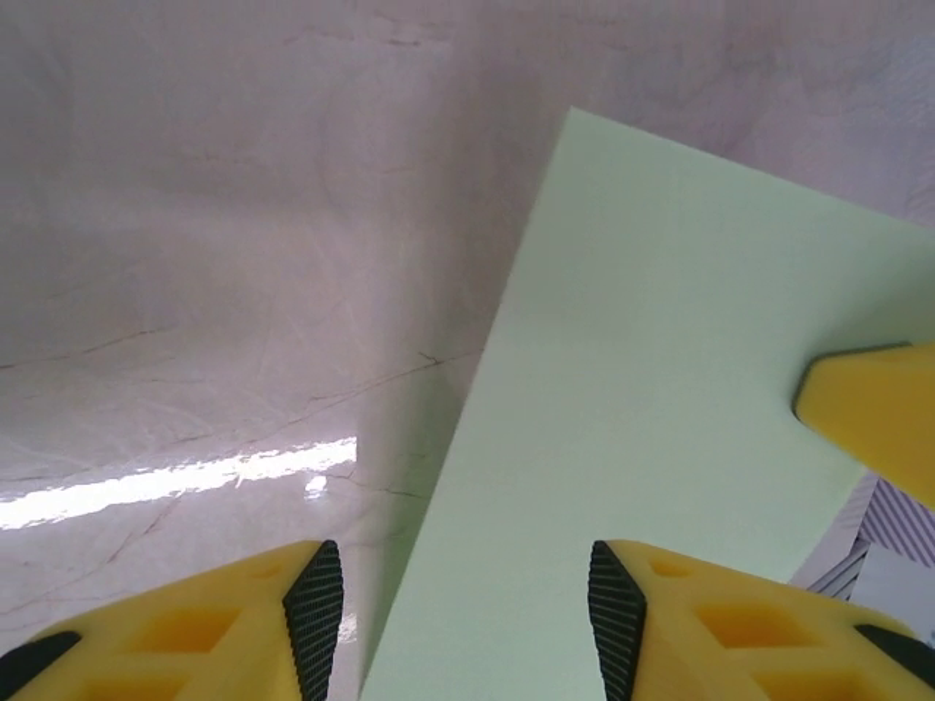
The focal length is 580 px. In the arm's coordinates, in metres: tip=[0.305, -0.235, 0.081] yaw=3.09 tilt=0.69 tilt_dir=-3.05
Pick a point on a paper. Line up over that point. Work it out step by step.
Paper: pixel (680, 281)
Spot straight below the gripper: (292, 425)
Gap right in the image ≈ 0.067 m
Gap up in the image ≈ 0.036 m
Image right, in the arm's axes = (cos(yaw), sin(yaw)) = (cos(3.09), sin(3.09)) = (-0.999, 0.052)
Image up, in the arm's axes = (-sin(yaw), cos(yaw)) = (-0.052, -0.999)
Move = gap right × image right + gap up × image up = 0.067 × (-0.999, 0.052) + 0.036 × (-0.052, -0.999) = (-0.069, -0.032) m
Goal = tip + move = (0.305, -0.235) + (-0.069, -0.032) = (0.236, -0.267) m
Length of the move = √((-0.069)² + (-0.032)²) = 0.076 m
Lined up already (within 0.02 m)? 0.076 ≥ 0.02, so no
